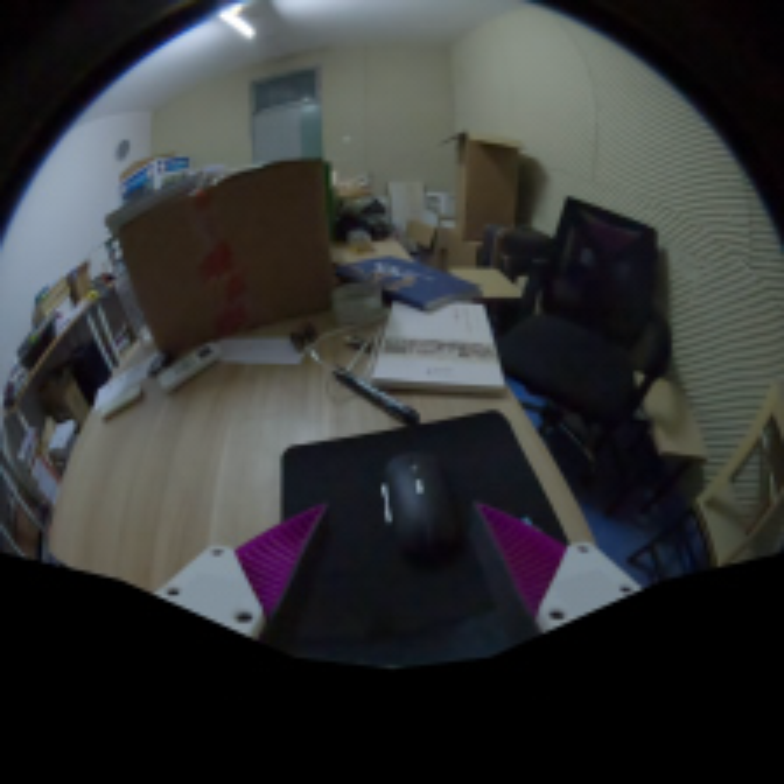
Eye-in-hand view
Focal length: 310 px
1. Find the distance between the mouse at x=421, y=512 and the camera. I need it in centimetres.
23 cm.
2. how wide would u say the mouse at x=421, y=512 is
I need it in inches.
2 in.
